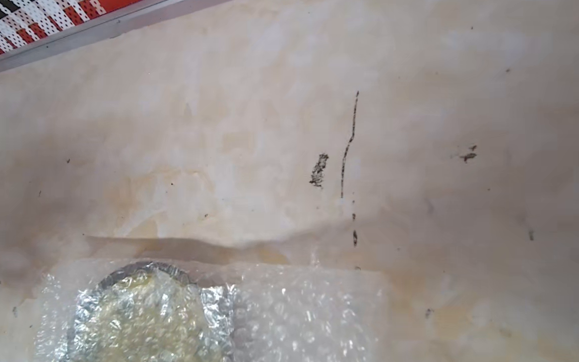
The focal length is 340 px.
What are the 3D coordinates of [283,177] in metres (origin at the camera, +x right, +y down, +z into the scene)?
(-0.006, -0.001, 0.233)

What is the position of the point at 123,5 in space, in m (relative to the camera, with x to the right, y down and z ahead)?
(-0.201, -0.194, 0.401)

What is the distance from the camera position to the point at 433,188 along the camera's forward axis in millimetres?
201

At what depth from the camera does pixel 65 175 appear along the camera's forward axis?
315 mm

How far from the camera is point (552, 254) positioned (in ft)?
0.569

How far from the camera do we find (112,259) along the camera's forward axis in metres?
0.257

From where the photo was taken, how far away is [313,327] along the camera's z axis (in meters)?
0.191

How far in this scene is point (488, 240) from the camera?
183 mm

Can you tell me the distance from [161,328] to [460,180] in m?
0.205

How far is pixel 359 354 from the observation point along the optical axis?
7.07 inches

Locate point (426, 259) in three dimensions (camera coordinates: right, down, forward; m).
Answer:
(0.070, 0.040, 0.188)

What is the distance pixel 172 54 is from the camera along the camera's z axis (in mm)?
319

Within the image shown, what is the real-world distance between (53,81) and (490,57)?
1.407ft

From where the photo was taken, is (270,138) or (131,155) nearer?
(270,138)

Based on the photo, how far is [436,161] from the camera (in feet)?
0.676

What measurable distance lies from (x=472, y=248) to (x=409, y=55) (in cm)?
11.7

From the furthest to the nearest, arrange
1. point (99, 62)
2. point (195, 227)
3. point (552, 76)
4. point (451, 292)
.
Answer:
point (99, 62), point (195, 227), point (552, 76), point (451, 292)

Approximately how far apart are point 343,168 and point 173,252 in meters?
0.134

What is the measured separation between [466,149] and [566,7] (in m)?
0.085

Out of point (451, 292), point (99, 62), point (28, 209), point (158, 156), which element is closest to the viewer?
point (451, 292)

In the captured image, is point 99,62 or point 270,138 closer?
point 270,138

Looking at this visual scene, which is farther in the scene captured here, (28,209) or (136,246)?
(28,209)

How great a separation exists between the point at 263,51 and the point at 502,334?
0.756ft
